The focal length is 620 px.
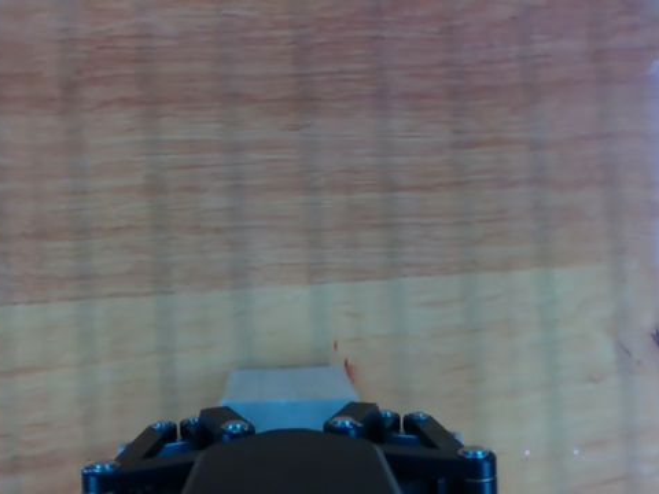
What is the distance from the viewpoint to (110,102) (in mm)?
317

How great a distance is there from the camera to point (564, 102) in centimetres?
34.3

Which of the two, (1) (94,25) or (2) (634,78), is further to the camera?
(2) (634,78)

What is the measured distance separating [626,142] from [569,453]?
0.17 metres

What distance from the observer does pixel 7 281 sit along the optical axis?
0.31m

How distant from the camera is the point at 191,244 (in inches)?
12.55

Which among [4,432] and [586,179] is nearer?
[4,432]

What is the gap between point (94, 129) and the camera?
0.32 meters

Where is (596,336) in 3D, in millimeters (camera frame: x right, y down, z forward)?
(142, 48, 340)

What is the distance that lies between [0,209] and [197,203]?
9.9cm

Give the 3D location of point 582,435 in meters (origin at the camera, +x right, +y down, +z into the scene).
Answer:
(0.134, 0.100, 0.337)

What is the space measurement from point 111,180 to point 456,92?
187mm

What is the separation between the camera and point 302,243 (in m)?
0.33

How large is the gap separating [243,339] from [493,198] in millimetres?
152

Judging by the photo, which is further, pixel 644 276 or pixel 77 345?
pixel 644 276

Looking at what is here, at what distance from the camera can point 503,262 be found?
0.34m

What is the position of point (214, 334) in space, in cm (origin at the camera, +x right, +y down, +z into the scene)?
(-5.9, 4.5, 31.8)

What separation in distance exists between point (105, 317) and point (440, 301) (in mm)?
175

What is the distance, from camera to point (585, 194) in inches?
13.49

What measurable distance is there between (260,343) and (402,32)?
0.18 meters

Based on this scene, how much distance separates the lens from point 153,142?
319 mm
